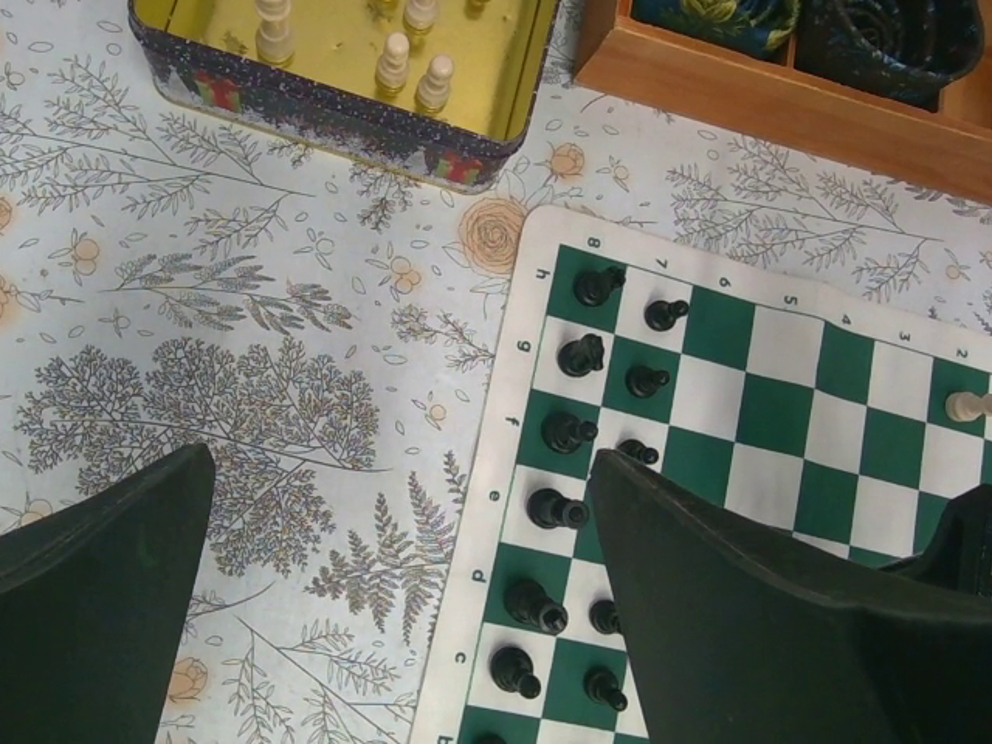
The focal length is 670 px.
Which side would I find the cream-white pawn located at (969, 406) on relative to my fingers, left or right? right
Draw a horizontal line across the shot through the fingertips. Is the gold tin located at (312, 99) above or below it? above
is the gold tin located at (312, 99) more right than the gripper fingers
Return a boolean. false
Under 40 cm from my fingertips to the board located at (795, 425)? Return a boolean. true
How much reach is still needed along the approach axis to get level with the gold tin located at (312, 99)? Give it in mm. 185
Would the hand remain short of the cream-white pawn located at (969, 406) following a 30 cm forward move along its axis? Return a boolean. false
